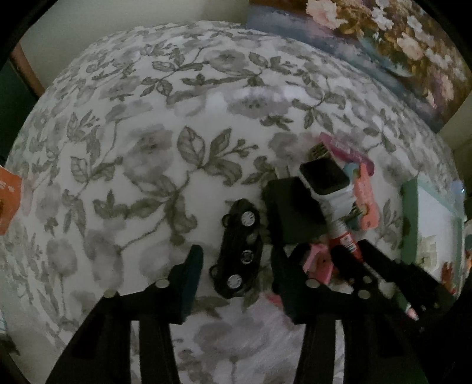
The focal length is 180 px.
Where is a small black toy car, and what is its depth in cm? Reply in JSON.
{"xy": [235, 271], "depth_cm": 11.7}
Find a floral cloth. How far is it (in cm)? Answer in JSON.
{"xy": [166, 124], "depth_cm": 17.1}
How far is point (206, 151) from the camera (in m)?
0.169
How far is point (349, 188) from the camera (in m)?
0.111
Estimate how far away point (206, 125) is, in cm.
17.5
